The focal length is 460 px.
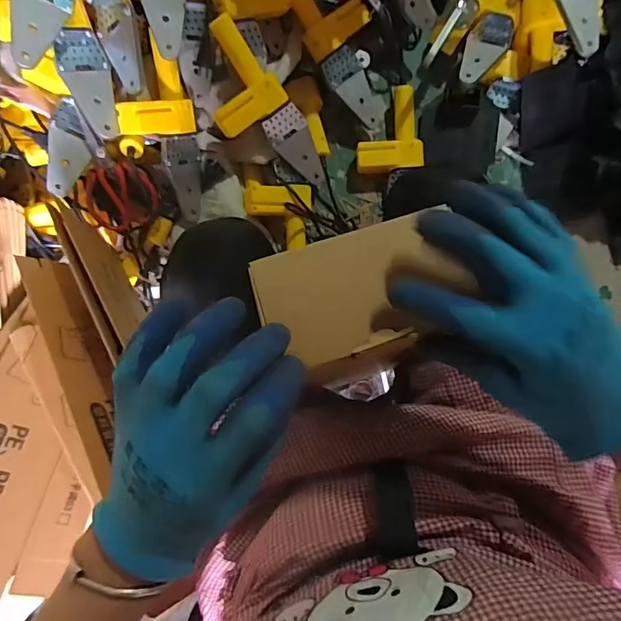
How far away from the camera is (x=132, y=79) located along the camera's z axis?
25.65 inches

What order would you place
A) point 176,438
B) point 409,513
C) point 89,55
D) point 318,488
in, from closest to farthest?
1. point 176,438
2. point 409,513
3. point 318,488
4. point 89,55

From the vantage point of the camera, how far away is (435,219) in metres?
0.241

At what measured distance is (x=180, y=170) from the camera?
741mm

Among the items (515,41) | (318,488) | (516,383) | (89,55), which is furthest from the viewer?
(515,41)

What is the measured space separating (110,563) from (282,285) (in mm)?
183

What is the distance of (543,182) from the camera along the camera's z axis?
2.612ft

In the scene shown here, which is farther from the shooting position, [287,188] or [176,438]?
[287,188]

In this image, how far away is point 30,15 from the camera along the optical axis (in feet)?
1.885

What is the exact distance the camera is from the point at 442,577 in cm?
26.6

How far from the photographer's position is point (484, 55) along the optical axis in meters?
0.757

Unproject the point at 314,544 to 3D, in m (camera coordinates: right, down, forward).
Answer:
(0.003, 0.177, 0.347)

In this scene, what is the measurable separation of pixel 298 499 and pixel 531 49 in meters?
0.812

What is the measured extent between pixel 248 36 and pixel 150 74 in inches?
6.36

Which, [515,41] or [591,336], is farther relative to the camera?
[515,41]

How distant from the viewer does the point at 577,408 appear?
0.819ft

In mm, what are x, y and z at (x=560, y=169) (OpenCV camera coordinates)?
(416, -235, 765)

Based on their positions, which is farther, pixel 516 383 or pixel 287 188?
pixel 287 188

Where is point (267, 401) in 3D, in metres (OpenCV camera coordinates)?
(-0.022, 0.046, 0.232)

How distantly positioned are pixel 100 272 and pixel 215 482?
1.563ft

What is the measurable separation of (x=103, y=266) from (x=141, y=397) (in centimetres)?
46.2

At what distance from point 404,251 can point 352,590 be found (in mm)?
210

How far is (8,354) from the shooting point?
2.238 ft
